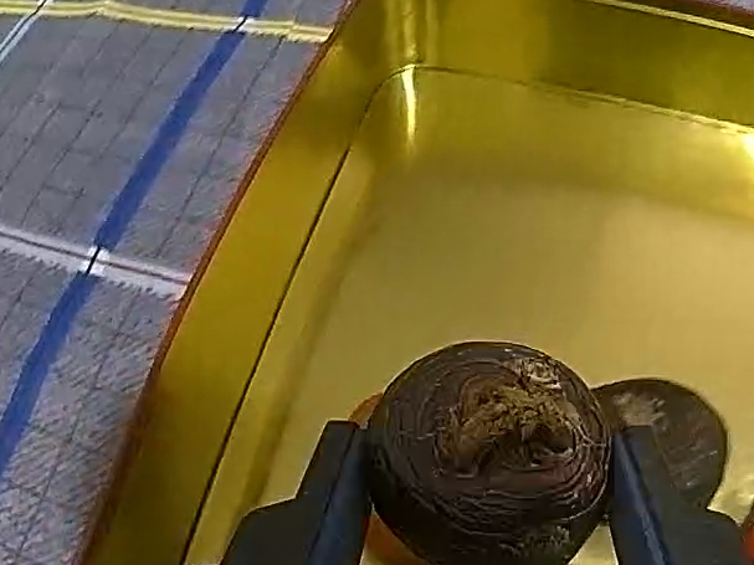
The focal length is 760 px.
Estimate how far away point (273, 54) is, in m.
0.259
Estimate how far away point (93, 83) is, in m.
0.250
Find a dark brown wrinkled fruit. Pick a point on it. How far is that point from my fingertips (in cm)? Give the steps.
Where the fingertips would meet: at (481, 442), depth ≈ 13.1 cm
Dark brown wrinkled fruit: at (492, 437), depth ≈ 10.3 cm
Ahead = object depth - fingertip depth = 10.3 - 13.1 = -2.8 cm
Right of the fingertips ≈ 0.2 cm
Down from the fingertips ≈ -0.8 cm
Distance = √(ahead² + right² + down²) = √((-2.8)² + 0.2² + (-0.8)²) = 2.9 cm
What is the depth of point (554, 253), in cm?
21.3
